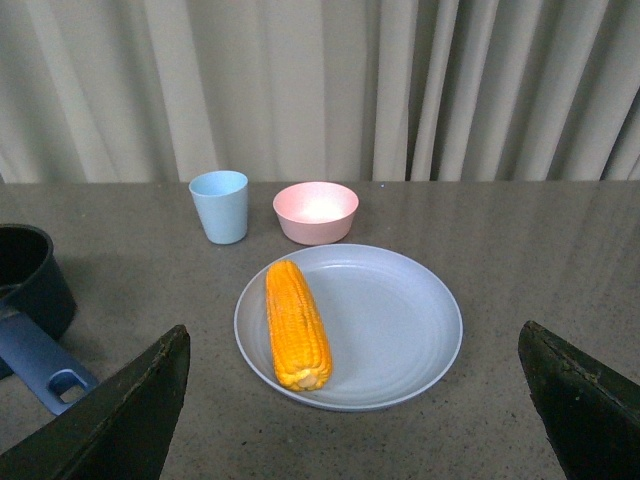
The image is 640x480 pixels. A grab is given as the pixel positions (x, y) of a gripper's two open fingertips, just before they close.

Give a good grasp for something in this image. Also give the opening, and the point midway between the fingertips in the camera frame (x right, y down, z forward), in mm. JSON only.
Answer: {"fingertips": [[190, 217], [257, 206]], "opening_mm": 87, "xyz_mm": [-124, -43, 520]}

